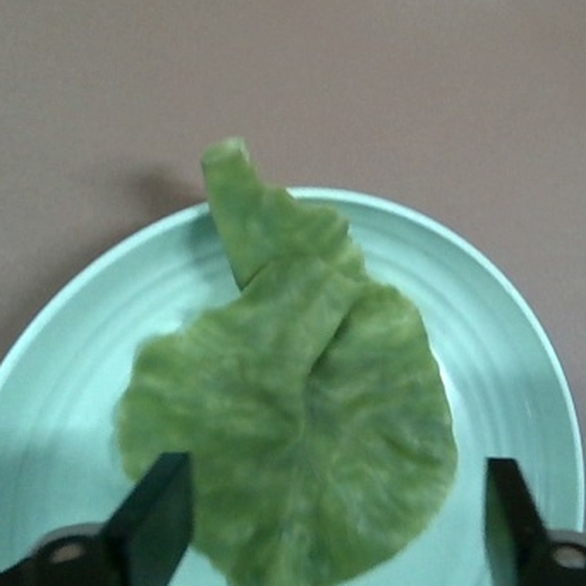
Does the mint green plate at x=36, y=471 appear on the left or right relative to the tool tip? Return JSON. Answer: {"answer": "left"}
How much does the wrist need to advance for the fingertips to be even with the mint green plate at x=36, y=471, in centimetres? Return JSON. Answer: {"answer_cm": 1.8}
